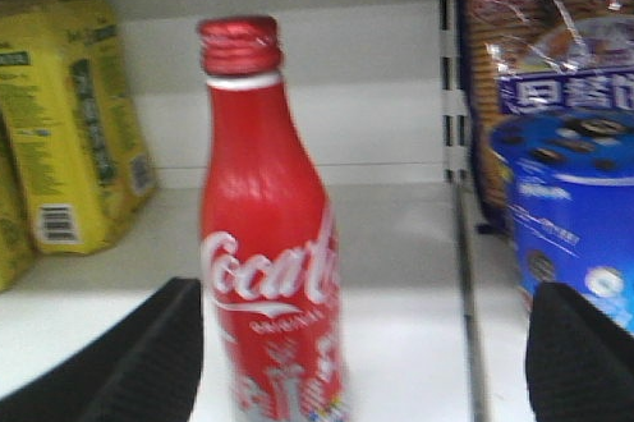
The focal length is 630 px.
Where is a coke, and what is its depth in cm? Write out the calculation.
Pixel: (270, 251)
Edge pixels: (201, 256), (336, 245)
Size in the image = sqrt((336 - 201)^2 + (256 - 245)^2) = 135 px
Real size: about 5.0 cm
Depth = focal length * real size / size in the image = 630 * 5.0 / 135 = 23.3 cm
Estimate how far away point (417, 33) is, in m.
0.507
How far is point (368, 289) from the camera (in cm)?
40.0
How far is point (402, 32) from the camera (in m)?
0.508
